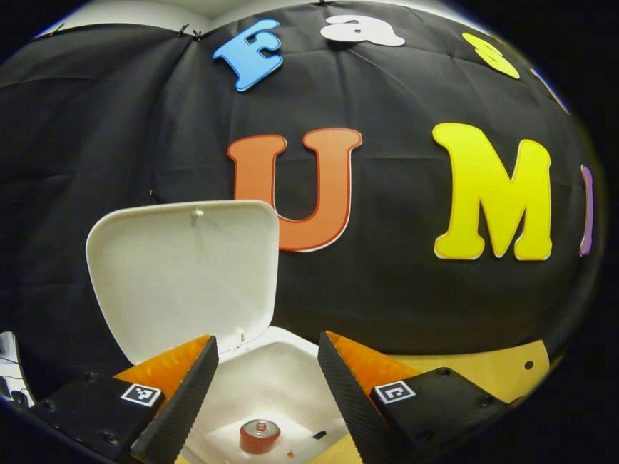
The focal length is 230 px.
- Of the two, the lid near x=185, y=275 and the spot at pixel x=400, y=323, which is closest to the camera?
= lid near x=185, y=275
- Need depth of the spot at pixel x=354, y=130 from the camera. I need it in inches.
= 16.7
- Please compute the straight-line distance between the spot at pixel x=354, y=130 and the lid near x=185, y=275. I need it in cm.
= 43.0
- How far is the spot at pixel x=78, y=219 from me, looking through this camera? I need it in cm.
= 35.2
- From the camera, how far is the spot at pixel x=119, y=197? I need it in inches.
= 17.4
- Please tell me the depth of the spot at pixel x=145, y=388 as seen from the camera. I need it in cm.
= 4.9
